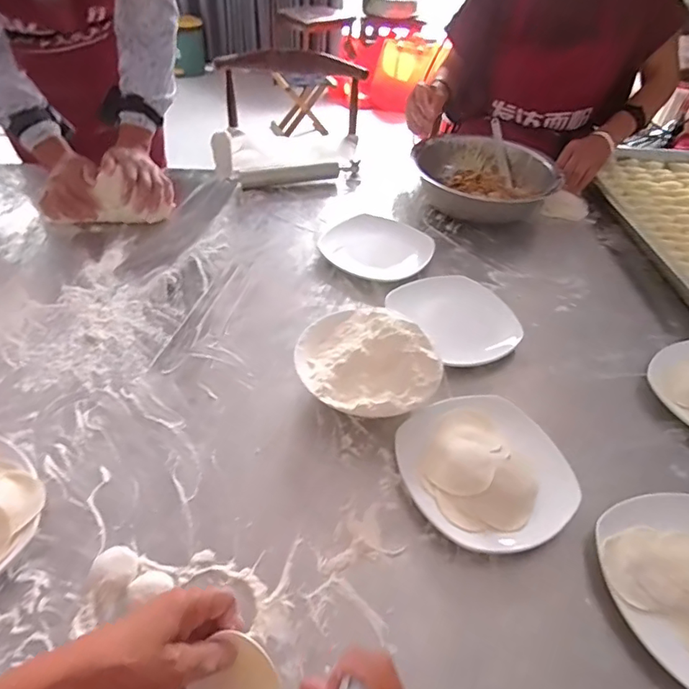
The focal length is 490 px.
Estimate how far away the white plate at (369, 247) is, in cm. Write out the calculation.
Edges: (325, 232), (427, 265)
True size ≈ 18.1 cm
Apparent size = √((427 − 325)² + (265 − 232)²) = 107 px
Distance = focal length × true size / apparent size = 490 × 18.1 / 107 = 82.9 cm
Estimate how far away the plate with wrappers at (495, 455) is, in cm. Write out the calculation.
Edges: (399, 473), (574, 473)
True size ≈ 19.1 cm
Apparent size = 574 − 399 = 175 px
Distance = focal length × true size / apparent size = 490 × 19.1 / 175 = 53.5 cm
